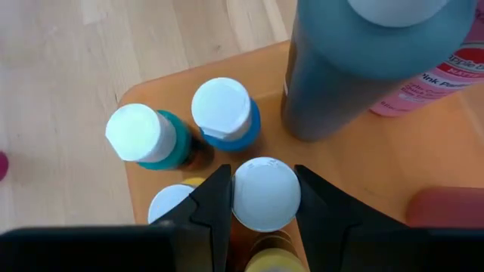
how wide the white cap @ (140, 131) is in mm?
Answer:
31mm
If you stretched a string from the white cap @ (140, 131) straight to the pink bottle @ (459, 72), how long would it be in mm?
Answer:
151mm
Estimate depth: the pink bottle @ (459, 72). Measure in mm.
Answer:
115mm
